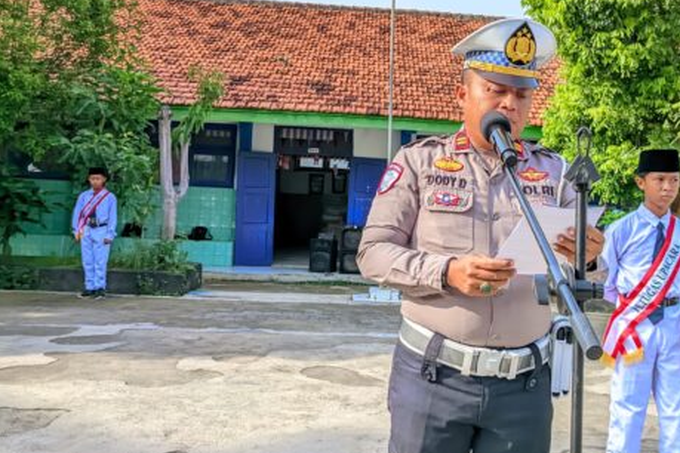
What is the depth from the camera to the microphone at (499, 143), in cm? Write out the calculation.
Opposite edges: (493, 111), (509, 170)
True size parallel to the image plane ~ 16.3 cm
Apparent size = sqrt((509 - 493)**2 + (170 - 111)**2) = 61 px
Focal length ~ 730 px
Depth = focal length * true size / apparent size = 730 * 16.3 / 61 = 195.1 cm
